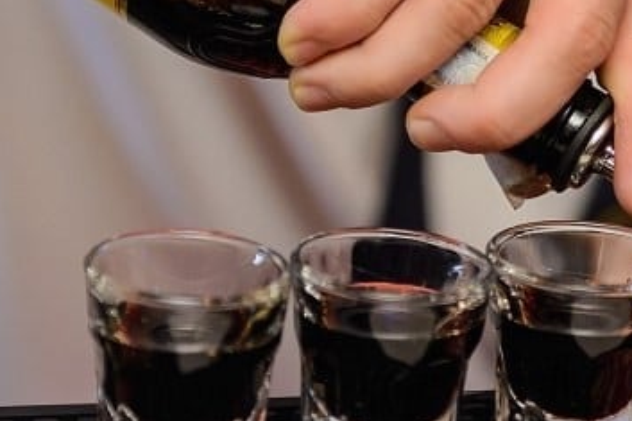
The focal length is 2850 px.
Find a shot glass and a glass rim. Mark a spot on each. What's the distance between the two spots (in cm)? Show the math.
Shot glass: pixel (181, 360), depth ≈ 64.6 cm
Glass rim: pixel (203, 237), depth ≈ 68.7 cm
Gap across the image ≈ 2.5 cm
Depth gap = 68.7 - 64.6 = 4.1 cm
Total distance = √(gap across the image² + depth gap²) = √(2.5² + 4.1²) = 4.8 cm
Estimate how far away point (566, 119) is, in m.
0.666
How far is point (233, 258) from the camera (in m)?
0.681
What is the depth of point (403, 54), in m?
0.663
